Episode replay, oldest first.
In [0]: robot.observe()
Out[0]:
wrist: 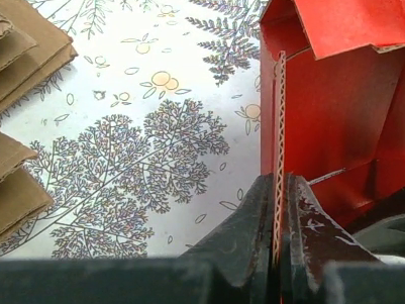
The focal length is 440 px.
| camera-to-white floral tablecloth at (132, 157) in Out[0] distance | 10.1 in |
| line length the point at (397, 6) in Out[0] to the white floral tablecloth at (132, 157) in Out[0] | 6.7 in |
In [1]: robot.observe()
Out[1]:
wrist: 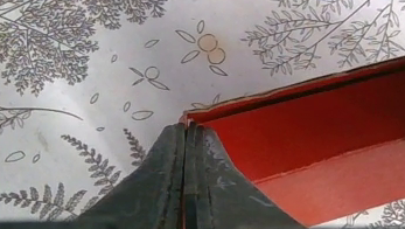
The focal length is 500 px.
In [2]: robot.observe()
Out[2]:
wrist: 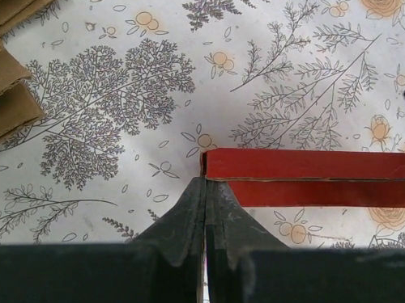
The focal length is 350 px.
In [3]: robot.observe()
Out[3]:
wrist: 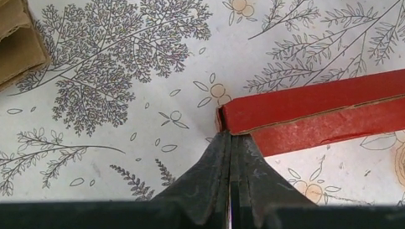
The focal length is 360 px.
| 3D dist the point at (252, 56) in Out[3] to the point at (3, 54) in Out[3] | 5.7 in |
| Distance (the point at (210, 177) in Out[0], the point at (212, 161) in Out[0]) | 0.4 in |
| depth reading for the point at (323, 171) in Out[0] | 9.0 in |
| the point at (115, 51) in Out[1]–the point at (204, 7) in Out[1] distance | 2.0 in |
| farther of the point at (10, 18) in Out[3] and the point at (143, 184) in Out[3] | The point at (143, 184) in Out[3] |
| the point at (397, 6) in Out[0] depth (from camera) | 4.9 in |
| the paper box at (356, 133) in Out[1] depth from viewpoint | 6.3 in |
